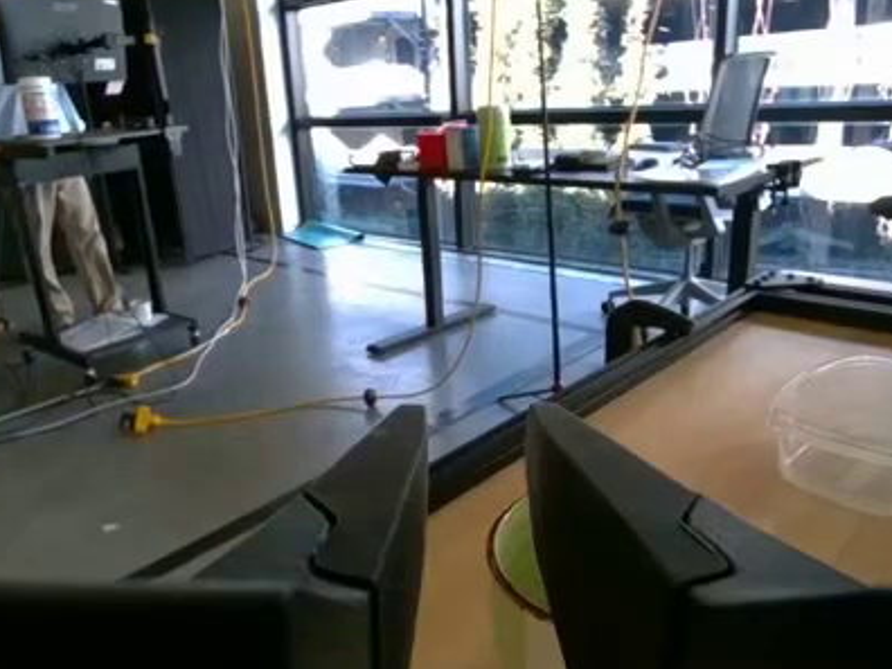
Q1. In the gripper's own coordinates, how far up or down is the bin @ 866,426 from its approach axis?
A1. The gripper's vertical error to the bin @ 866,426, expressed in its own frame, is 16.2 cm down.

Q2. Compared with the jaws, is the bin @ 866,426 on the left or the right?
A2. With the gripper as reference, the bin @ 866,426 sits to the right.

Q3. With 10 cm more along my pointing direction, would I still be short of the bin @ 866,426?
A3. Yes

